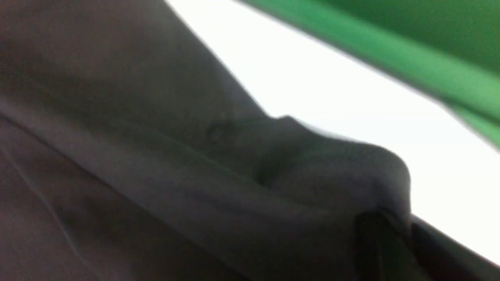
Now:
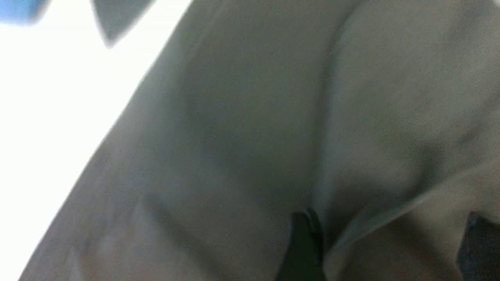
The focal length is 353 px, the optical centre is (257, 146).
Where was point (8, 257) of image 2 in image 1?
out of view
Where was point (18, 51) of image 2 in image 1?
out of view
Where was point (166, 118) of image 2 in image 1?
out of view
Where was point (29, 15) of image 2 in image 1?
out of view
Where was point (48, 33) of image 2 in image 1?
out of view
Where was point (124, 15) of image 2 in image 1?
out of view
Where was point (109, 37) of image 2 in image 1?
out of view
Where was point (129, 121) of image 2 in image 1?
out of view
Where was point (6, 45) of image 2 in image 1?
out of view
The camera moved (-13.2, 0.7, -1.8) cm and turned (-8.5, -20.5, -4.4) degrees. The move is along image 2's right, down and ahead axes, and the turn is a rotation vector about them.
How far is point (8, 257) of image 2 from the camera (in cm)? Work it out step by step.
Same point in image 1: out of view, so can't triangulate
Depth by eye ≈ 30.7 cm
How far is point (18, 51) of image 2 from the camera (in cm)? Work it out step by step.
Same point in image 1: out of view, so can't triangulate
Depth by eye ≈ 34.3 cm
